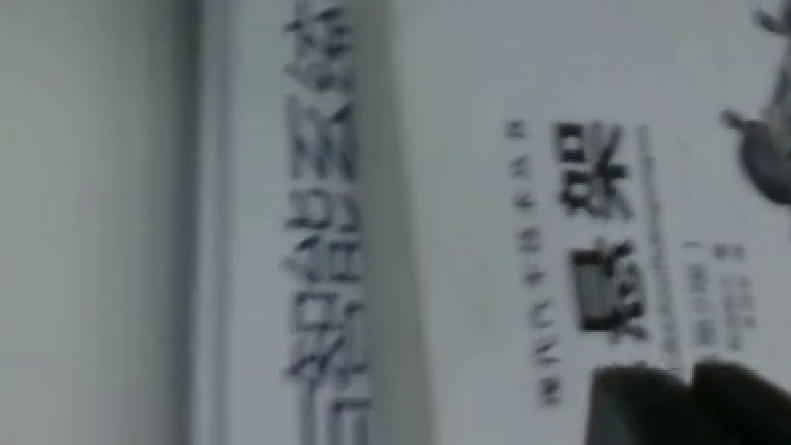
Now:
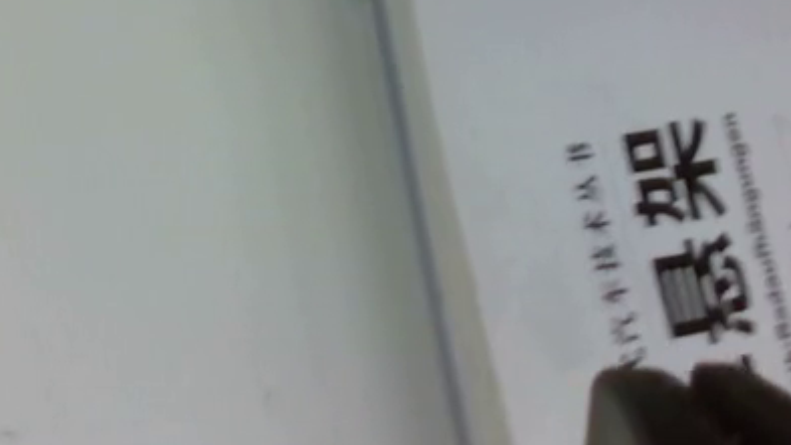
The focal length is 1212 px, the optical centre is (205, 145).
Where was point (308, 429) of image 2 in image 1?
[166, 335]
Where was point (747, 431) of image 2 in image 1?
on the gripper
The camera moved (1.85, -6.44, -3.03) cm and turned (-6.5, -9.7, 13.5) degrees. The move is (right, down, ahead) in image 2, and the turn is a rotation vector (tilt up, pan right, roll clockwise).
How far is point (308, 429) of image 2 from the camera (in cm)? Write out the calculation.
In image 1: (166, 335)
Lens distortion: small
Without the rotation = (166, 335) rotated by (6.5, 9.7, -13.5) degrees = (399, 178)
Shift in y = 178 − 429 = -251 px
Pixels from centre = 178 − 145 = 33 px
Depth = (focal length × move down − pixels from centre × move ahead) / shift = (1212 × (-6.44) − 33 × (-3.03)) / (-251) = (-7805.28 − (-99.99)) / (-251) = -7705.29 / (-251) = 30.7 cm
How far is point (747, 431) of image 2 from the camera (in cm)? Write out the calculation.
In image 1: it moves with the camera, so can't triangulate
Depth by eye ≈ 9.6 cm
